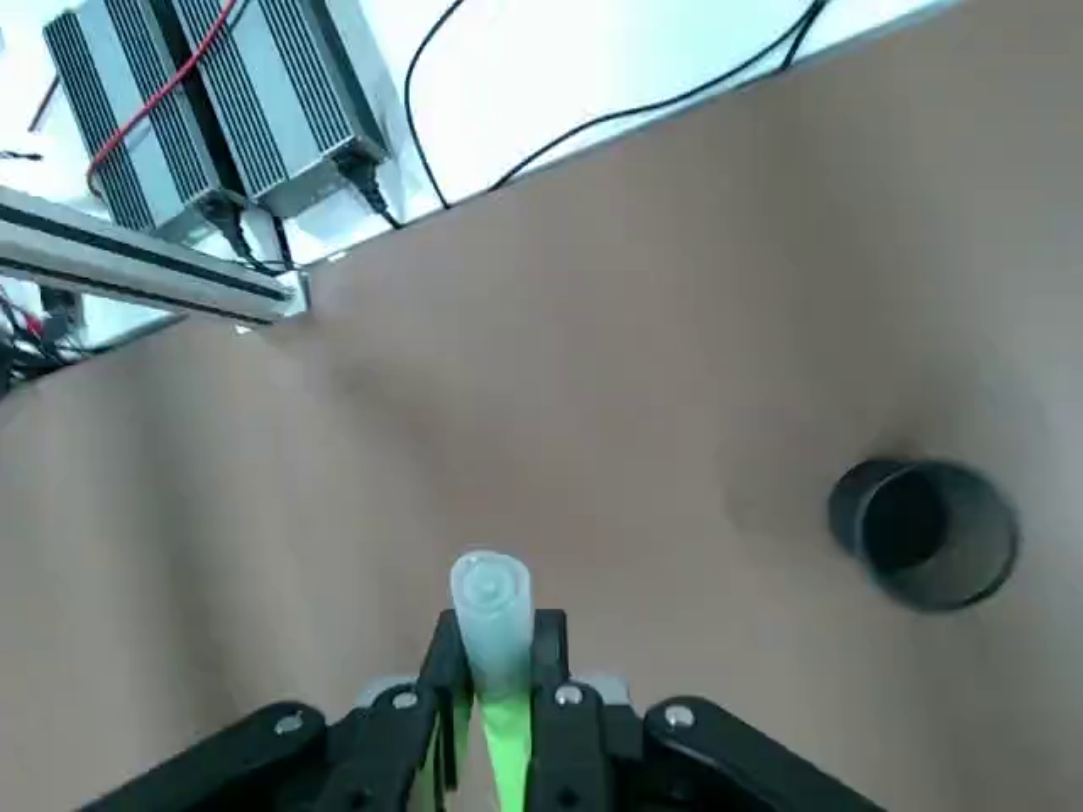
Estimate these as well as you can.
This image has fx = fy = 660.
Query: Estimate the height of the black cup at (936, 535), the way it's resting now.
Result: 4.0 inches.
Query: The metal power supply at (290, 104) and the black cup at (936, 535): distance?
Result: 24.3 inches.
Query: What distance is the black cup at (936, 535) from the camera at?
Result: 18.3 inches.
